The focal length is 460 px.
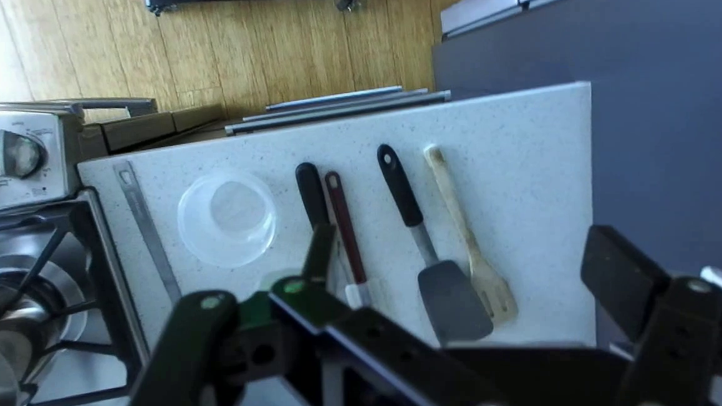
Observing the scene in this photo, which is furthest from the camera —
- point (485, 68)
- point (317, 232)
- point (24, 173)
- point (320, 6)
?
point (320, 6)

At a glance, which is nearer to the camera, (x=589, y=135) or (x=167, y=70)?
(x=589, y=135)

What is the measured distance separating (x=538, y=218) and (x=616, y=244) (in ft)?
1.772

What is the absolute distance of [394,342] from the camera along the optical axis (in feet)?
0.294

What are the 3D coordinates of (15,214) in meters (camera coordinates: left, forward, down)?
(0.411, 0.558, 0.013)

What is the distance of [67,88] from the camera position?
1405 mm

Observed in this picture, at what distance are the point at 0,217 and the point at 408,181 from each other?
49.6cm

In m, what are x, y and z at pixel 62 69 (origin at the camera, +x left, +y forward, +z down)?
(0.893, 1.393, -0.401)

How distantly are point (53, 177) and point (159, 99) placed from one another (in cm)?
94.0

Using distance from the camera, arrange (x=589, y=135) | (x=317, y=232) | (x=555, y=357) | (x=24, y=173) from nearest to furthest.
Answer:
(x=555, y=357) → (x=317, y=232) → (x=24, y=173) → (x=589, y=135)

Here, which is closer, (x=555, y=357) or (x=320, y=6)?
(x=555, y=357)

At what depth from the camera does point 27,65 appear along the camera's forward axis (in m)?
1.388

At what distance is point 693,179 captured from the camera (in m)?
0.484

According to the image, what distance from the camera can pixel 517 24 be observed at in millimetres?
845

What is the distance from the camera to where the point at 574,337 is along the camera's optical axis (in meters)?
0.709

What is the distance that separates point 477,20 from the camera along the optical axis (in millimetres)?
1144

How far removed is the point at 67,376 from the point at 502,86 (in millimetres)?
893

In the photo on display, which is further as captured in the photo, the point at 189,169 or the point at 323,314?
the point at 189,169

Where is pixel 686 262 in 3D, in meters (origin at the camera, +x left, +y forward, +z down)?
(-0.367, 0.507, 0.067)

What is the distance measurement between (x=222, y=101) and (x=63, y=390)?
96.7cm

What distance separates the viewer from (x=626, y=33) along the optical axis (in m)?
0.560

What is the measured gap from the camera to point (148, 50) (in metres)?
1.390

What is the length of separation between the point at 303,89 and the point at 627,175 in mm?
1062
